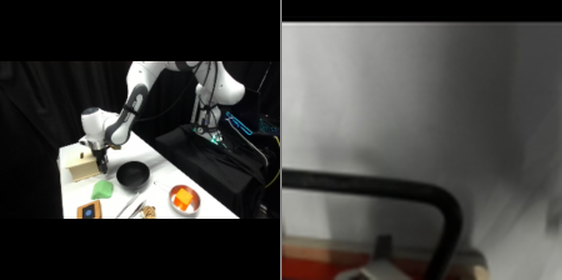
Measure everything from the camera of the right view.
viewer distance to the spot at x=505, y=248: 185 millimetres
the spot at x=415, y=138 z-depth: 174 millimetres
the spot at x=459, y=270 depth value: 179 millimetres
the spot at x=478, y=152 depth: 175 millimetres
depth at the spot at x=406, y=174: 178 millimetres
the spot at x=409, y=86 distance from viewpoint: 169 millimetres
